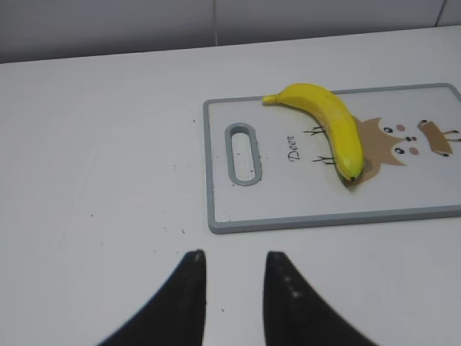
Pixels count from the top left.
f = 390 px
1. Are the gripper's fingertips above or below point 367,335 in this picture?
above
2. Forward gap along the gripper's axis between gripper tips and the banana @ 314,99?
40.6 centimeters
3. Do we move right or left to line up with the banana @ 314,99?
right
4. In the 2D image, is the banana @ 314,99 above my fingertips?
yes
